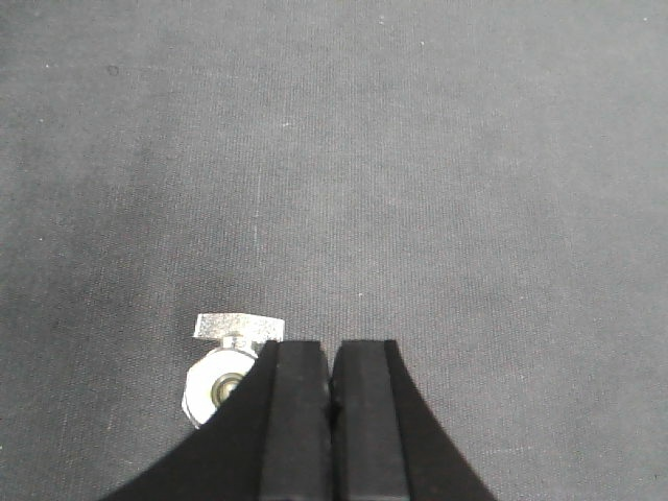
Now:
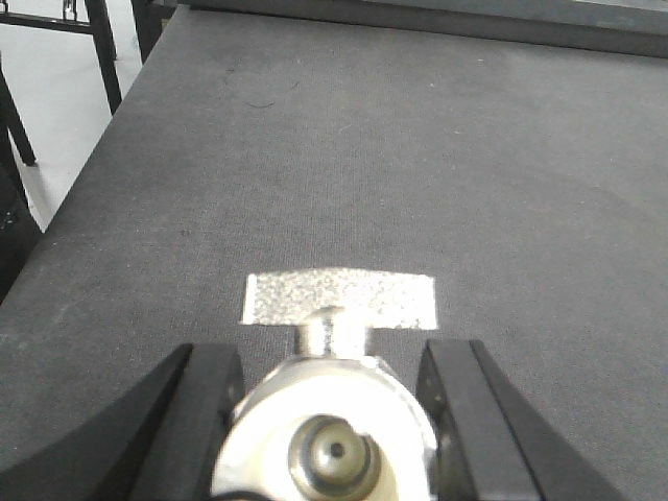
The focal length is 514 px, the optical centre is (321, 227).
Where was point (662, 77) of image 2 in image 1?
out of view
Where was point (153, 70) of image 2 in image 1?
out of view
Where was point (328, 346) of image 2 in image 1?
moved
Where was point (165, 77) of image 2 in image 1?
out of view
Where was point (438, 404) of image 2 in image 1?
on the gripper
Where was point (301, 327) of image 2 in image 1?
moved
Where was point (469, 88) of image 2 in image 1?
out of view
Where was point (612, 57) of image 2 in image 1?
out of view
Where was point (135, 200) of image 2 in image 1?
[39, 17]
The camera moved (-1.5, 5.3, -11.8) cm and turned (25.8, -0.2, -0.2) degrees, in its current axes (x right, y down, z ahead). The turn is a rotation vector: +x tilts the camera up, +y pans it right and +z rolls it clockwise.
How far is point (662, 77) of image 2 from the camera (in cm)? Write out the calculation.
In image 1: out of view, so can't triangulate
Depth ≈ 83.6 cm
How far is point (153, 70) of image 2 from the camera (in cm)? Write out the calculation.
In image 1: out of view, so can't triangulate
Depth ≈ 71.2 cm
